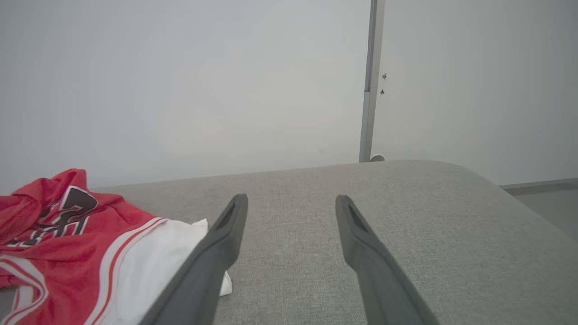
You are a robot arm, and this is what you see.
(1) In this picture, how far from the camera is point column 51, row 252, in metres? Return JSON.
Solution: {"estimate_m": 0.199}
(2) camera to point column 56, row 98 longer than camera to point column 397, row 140? Return JSON.
Solution: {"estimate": false}
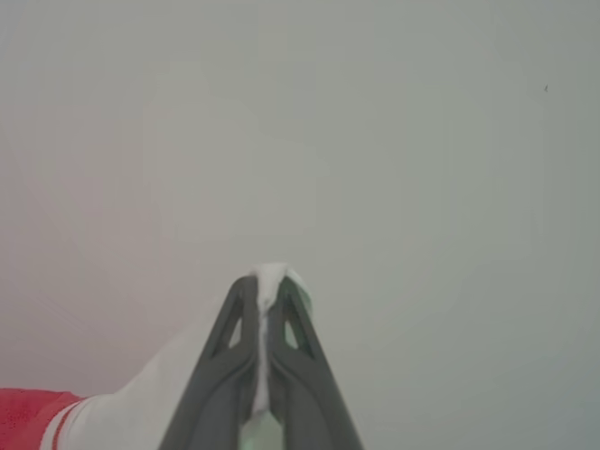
(3) In this picture, how far from the camera is point column 521, row 239, in metres? Return JSON.
Solution: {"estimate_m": 0.252}
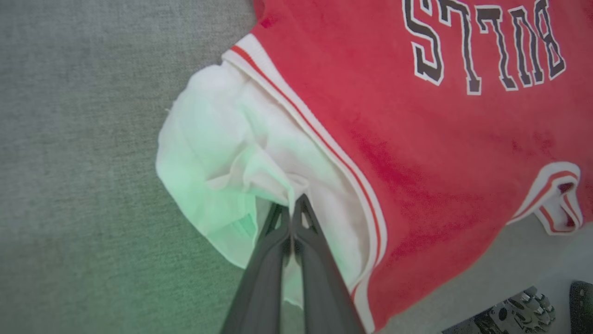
(4) In this picture, how far from the camera is point column 464, row 59, in metres? Return JSON.
Solution: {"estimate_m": 0.158}
